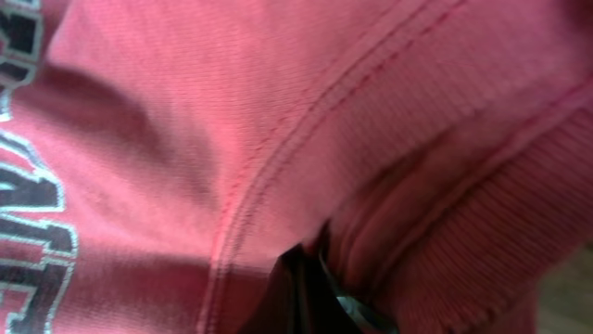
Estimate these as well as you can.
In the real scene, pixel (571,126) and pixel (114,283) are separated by 16.2 centimetres, point to point.
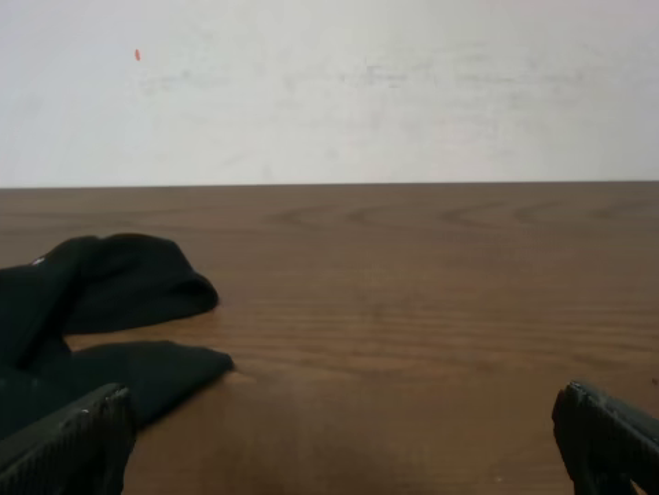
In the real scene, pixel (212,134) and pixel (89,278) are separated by 27.2 centimetres, point to point.
